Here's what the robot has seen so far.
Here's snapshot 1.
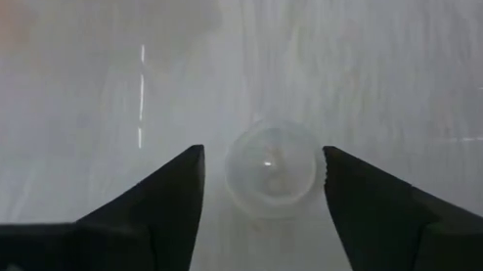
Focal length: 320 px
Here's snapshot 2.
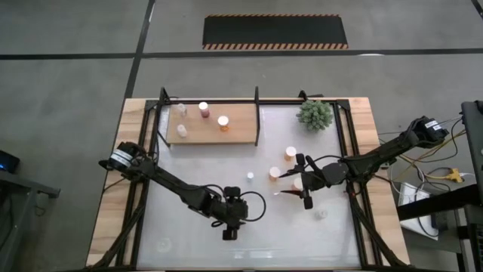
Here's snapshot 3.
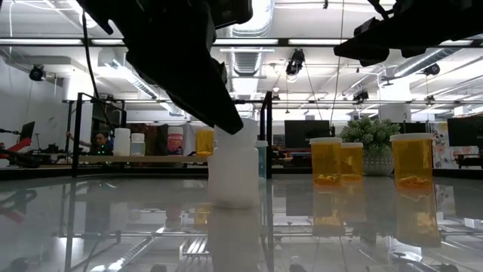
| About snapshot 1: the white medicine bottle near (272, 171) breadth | 6.0 centimetres |
